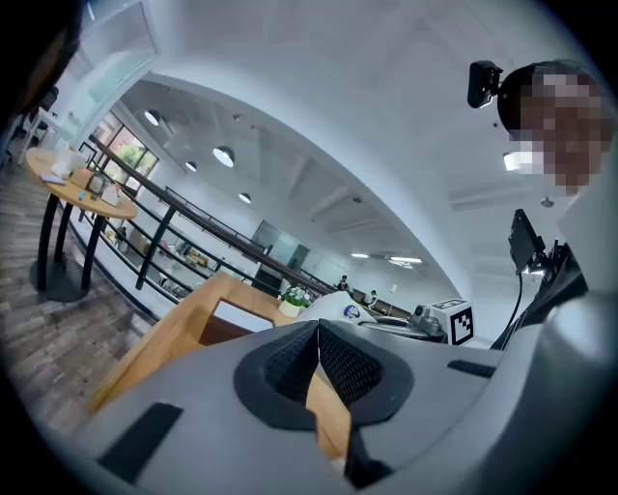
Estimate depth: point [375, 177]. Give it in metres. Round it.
1.7 m
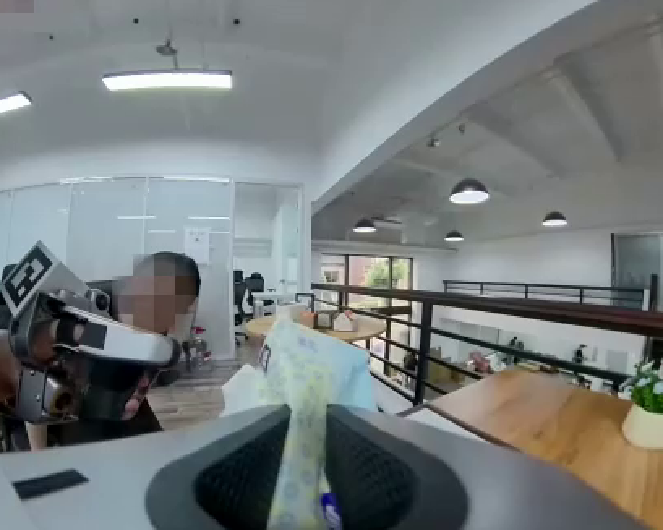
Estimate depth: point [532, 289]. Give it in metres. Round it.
5.7 m
